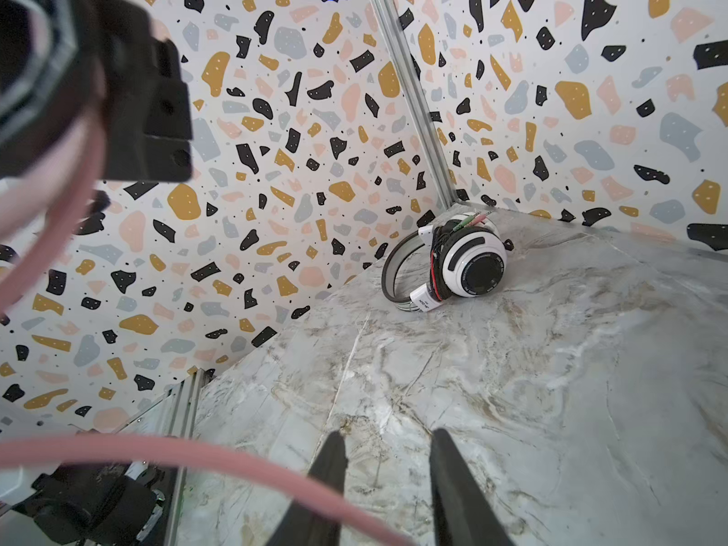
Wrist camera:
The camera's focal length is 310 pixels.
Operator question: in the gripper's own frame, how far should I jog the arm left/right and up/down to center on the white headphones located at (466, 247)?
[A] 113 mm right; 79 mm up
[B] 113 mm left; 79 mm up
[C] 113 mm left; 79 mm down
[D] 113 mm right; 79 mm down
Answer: D
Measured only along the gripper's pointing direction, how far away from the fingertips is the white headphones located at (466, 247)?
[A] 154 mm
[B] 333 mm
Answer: B
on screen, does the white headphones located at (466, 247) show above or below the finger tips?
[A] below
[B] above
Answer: B
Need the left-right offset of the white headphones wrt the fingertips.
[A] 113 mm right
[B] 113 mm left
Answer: A
